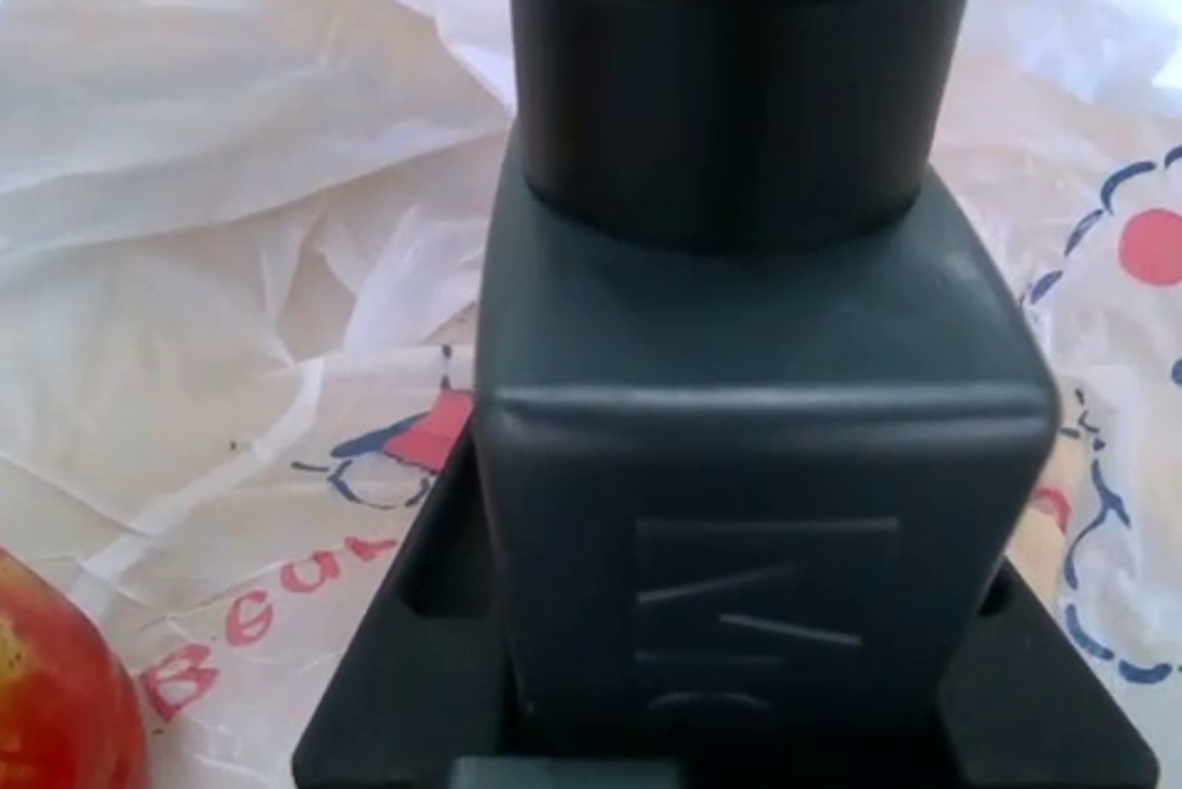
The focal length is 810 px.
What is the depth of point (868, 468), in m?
0.050
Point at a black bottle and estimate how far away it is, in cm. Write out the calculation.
Pixel: (765, 409)
Endpoints: (477, 358), (1040, 358)
Size in the image = 1040 - 477 = 563 px
Physical size ≈ 3.7 cm
Distance from the camera = focal length × physical size / size in the image = 810 × 3.7 / 563 = 5.3 cm
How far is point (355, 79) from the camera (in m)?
0.186
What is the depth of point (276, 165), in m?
0.196
